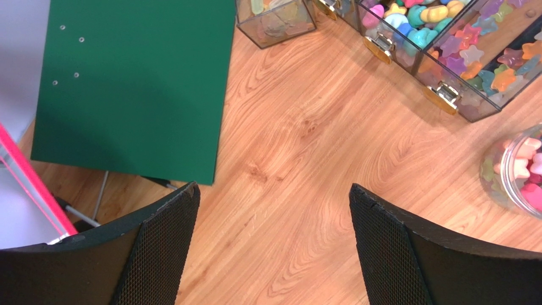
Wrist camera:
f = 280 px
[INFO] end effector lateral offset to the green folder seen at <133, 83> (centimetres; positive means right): -20.6
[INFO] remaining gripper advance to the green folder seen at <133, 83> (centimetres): 25.0
